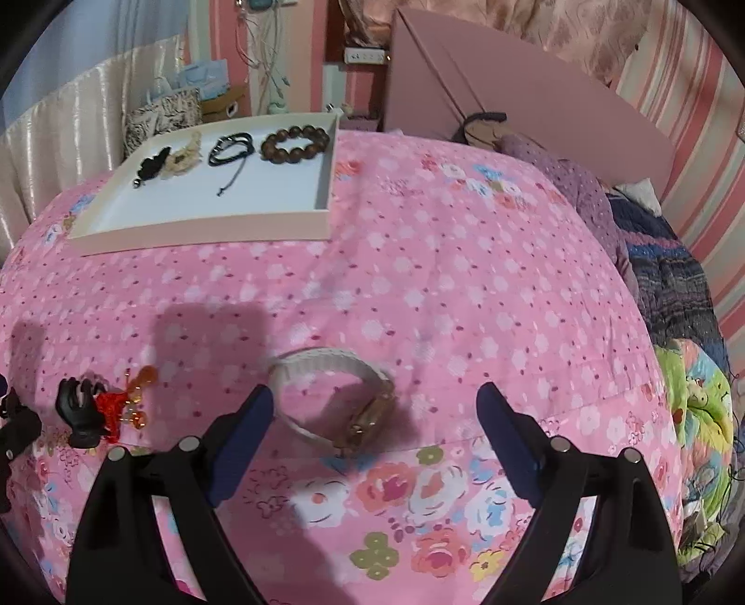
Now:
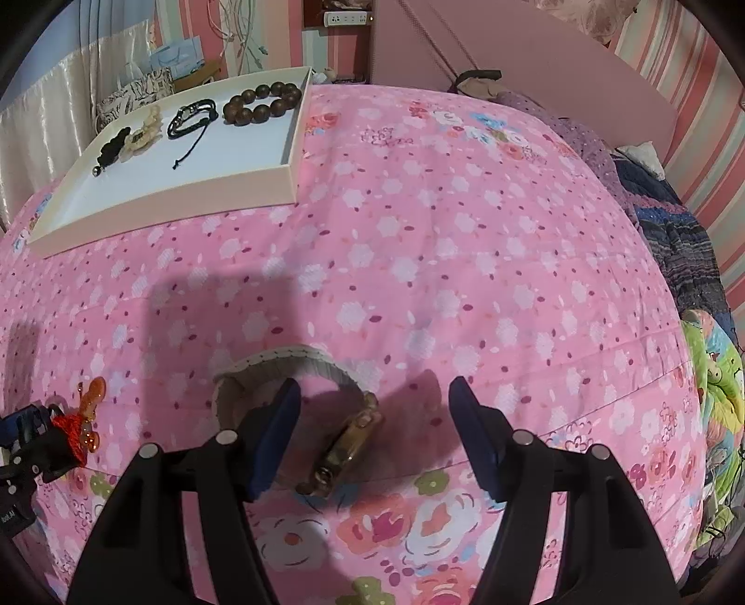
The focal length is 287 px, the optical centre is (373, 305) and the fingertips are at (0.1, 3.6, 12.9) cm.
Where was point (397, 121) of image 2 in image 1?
[411, 173]
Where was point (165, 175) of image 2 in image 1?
[210, 200]
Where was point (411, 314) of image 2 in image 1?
[417, 331]
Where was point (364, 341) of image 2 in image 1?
[381, 348]
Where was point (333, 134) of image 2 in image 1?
[357, 181]
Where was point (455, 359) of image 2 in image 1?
[449, 365]
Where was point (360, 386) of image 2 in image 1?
[381, 376]
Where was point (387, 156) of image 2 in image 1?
[402, 205]
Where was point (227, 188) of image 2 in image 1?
[273, 222]
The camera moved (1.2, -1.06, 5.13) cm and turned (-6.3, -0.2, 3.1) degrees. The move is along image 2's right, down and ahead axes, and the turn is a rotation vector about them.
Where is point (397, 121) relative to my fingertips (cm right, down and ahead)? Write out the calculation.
Match in image 1: (411, 173)
Lens distortion: too large to triangulate
Depth by eye: about 23.0 cm
Right of the camera: about 2.3 cm
Down from the camera: about -17.4 cm
From the fingertips = (right, down, depth) - fingertips = (2.3, -17.4, 23.0) - (0.1, 3.6, 12.9) = (2.2, -21.0, 10.1) cm
Between the fingers? no
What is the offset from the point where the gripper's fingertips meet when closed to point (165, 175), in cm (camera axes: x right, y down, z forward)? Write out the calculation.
Match in image 1: (210, 200)
Lens distortion: too large to triangulate
Depth by eye: about 19.8 cm
Right of the camera: about -19.6 cm
Down from the camera: about -12.3 cm
From the fingertips = (right, down, depth) - fingertips = (-19.6, -12.3, 19.8) - (0.1, 3.6, 12.9) = (-19.7, -15.9, 6.9) cm
Between the fingers? no
